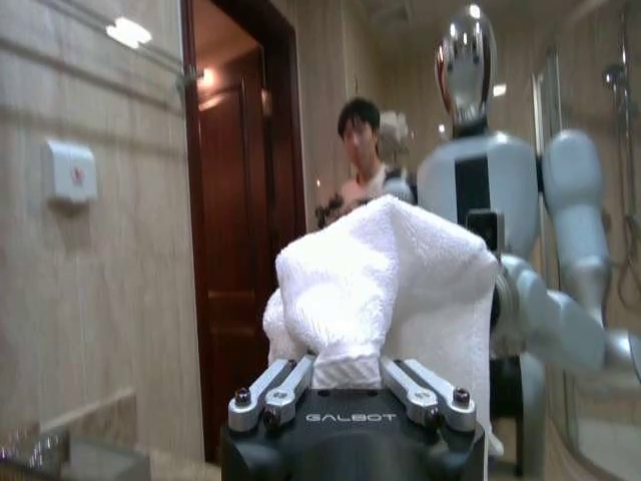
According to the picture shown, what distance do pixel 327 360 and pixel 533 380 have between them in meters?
0.779

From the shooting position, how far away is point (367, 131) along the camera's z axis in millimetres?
1435

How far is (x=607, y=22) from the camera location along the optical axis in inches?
82.09

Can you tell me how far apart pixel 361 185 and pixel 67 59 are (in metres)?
1.080

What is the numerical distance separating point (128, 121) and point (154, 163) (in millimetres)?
111

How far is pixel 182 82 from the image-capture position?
1.085m

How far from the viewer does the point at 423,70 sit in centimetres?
253.8

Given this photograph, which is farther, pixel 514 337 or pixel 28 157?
pixel 28 157

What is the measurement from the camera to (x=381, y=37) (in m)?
2.294

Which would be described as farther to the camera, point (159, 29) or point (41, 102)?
point (159, 29)

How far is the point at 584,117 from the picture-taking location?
6.995 feet

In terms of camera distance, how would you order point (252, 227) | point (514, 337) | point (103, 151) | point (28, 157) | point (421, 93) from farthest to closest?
1. point (421, 93)
2. point (252, 227)
3. point (103, 151)
4. point (28, 157)
5. point (514, 337)

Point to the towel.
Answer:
(374, 276)

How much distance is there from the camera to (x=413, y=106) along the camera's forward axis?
259.0 cm

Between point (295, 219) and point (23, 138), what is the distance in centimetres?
114.0

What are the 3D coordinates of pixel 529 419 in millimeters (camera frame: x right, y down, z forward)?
(460, 300, 728)

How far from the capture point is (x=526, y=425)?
28.63 inches

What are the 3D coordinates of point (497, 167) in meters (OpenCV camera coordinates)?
(0.385, -0.129, 0.728)
